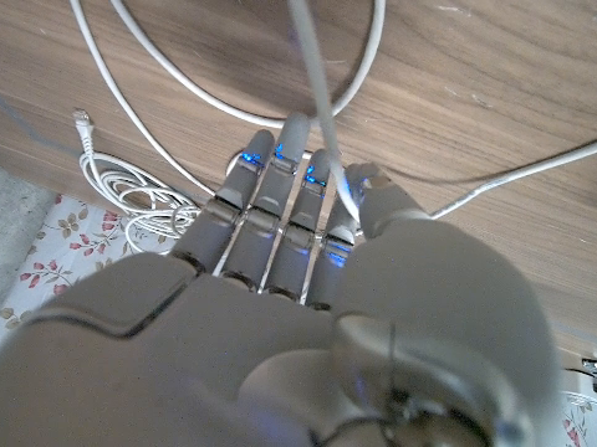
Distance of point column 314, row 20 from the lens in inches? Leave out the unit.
5.9
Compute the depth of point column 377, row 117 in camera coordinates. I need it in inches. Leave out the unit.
7.5
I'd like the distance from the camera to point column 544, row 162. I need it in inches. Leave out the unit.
7.2
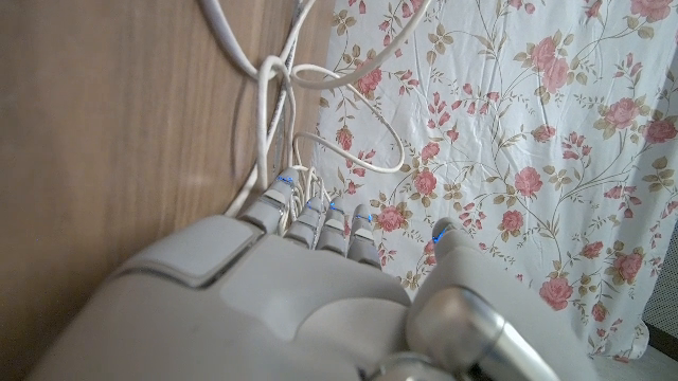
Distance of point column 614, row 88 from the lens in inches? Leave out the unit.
19.0
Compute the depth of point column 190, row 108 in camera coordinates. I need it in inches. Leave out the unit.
3.8
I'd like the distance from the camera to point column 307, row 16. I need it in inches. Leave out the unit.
10.1
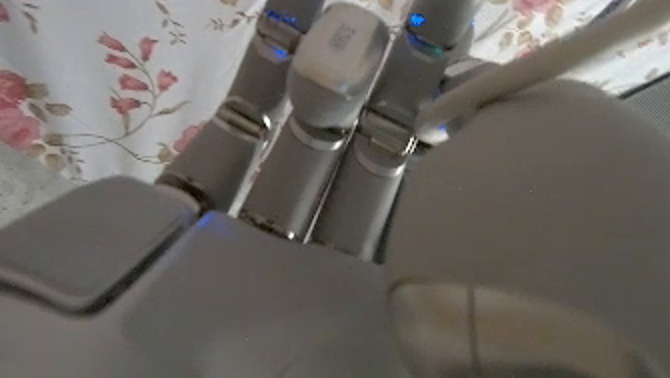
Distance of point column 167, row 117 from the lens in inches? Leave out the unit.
19.0
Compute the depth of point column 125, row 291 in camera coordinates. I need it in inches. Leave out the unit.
2.6
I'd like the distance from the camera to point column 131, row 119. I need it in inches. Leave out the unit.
18.8
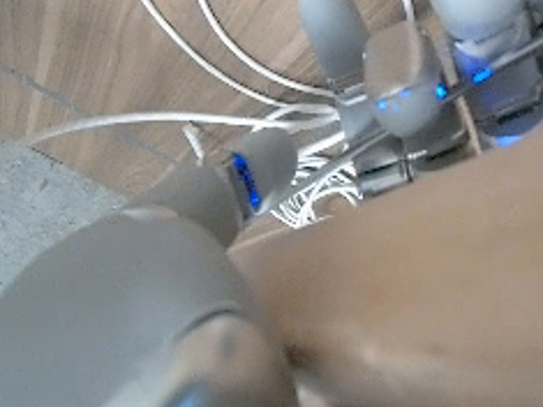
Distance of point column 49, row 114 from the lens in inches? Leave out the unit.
27.7
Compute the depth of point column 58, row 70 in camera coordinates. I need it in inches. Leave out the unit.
23.2
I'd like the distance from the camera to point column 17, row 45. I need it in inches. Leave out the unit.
22.6
